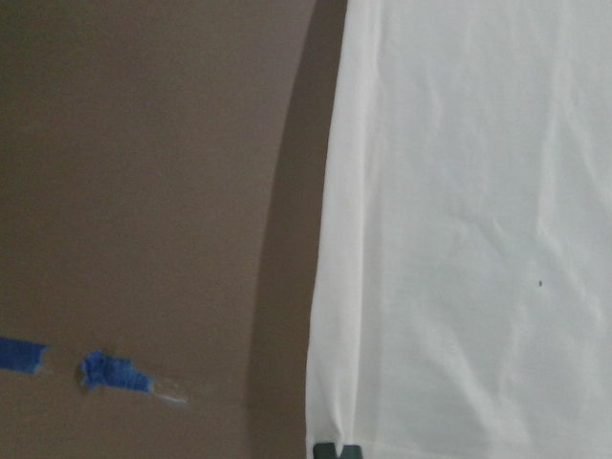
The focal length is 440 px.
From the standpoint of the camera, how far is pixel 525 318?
212mm

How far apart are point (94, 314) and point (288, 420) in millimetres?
85

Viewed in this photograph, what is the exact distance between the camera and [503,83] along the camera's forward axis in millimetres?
218

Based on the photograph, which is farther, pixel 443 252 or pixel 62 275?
pixel 443 252

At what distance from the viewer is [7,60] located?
0.16 m

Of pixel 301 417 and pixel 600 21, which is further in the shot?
pixel 600 21

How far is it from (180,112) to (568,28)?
20.5 cm

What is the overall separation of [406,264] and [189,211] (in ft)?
0.31

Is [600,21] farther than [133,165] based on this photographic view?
Yes

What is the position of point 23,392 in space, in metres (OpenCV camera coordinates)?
(-0.098, 0.055, 0.153)

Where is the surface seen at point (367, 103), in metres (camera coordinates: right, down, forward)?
(0.027, -0.057, 0.197)

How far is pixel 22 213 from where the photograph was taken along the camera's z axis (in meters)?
0.16

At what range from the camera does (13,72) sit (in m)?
0.16

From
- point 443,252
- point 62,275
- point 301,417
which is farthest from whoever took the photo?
point 443,252

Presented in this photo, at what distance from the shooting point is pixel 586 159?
22.9 centimetres

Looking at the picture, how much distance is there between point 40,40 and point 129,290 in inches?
3.84

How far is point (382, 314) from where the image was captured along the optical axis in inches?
7.54

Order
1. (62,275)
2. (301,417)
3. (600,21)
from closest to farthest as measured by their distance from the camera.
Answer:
(62,275)
(301,417)
(600,21)

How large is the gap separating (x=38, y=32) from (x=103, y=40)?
22mm

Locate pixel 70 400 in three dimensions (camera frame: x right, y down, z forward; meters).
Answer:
(-0.083, 0.059, 0.157)

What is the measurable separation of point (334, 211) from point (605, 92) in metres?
0.17

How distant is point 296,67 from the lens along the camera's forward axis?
0.622ft

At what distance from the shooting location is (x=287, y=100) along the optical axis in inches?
7.37
